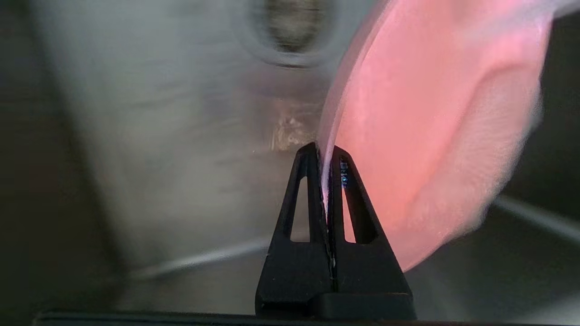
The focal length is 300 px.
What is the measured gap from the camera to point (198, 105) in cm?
32.6

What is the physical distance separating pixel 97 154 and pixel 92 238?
0.288 feet

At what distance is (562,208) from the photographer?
0.32 m

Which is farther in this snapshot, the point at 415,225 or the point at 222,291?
the point at 222,291

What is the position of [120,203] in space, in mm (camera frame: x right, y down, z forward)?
(-190, 40, 327)

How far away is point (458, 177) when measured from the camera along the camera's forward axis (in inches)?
8.30

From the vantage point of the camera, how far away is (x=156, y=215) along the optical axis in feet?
1.12

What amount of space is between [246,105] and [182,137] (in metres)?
0.08

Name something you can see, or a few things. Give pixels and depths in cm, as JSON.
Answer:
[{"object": "plate", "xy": [430, 136], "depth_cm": 19.0}]

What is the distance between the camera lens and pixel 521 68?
0.641ft

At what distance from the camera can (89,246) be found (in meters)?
0.29

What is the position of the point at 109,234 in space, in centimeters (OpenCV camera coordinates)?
(-20.2, 7.4, 32.5)

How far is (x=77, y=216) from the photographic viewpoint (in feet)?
0.92

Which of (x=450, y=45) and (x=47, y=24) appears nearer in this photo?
(x=450, y=45)

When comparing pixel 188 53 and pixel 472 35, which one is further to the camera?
pixel 188 53

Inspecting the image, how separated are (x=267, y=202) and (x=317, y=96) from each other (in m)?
0.15

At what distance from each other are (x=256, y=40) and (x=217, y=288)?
0.28 m

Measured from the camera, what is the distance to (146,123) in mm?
315
